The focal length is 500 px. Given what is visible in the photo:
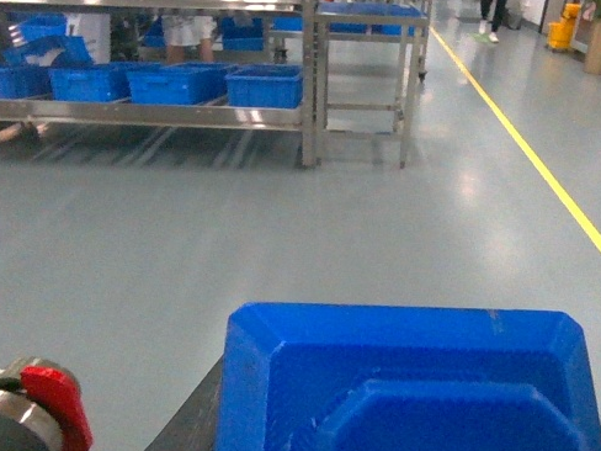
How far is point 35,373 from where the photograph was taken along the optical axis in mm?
390

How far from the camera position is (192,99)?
2.627 m

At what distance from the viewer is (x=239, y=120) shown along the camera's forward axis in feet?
8.421

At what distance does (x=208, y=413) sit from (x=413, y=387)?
2.9 centimetres

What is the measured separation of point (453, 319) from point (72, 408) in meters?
0.415

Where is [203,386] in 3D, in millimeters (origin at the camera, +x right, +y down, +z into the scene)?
(-14, 24, 74)

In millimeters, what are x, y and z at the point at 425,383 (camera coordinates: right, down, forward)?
(15, 19, 58)

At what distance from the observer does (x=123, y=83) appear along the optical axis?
271.3cm

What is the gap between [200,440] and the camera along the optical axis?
6.6cm

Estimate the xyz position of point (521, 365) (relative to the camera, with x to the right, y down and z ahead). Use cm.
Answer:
(2.8, 1.8, 6.1)

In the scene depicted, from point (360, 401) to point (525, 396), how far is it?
0.020 meters

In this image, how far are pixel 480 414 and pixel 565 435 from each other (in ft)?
0.035

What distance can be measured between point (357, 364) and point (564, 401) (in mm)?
27

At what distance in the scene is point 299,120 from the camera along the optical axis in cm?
256.2

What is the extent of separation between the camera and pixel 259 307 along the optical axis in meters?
0.069

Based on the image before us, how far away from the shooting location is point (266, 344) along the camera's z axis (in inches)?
2.39

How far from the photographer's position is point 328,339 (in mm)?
60
